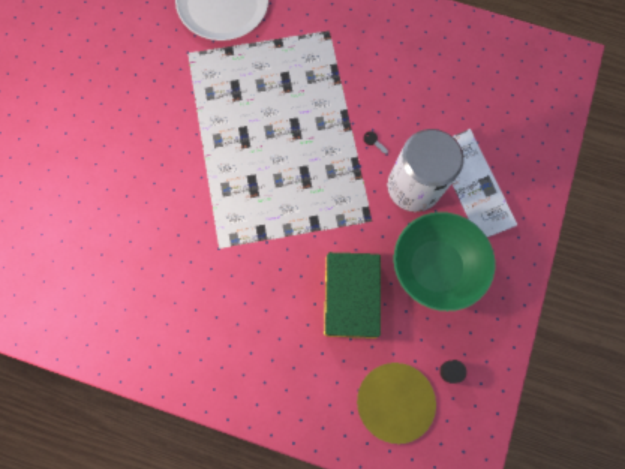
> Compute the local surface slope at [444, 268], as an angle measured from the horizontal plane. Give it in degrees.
about 0 degrees
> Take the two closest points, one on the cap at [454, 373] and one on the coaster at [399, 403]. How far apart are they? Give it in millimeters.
about 17 mm
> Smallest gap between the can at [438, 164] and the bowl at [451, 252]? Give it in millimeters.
about 13 mm
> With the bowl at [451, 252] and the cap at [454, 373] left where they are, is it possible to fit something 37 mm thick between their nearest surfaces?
yes
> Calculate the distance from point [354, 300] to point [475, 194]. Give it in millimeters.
about 230 mm
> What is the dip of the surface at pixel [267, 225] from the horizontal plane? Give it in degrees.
about 0 degrees
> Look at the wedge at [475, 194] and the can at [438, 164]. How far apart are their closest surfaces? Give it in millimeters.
about 15 mm
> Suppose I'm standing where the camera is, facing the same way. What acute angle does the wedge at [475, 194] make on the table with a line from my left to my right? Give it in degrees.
about 68 degrees
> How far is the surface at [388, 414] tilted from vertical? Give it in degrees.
about 90 degrees
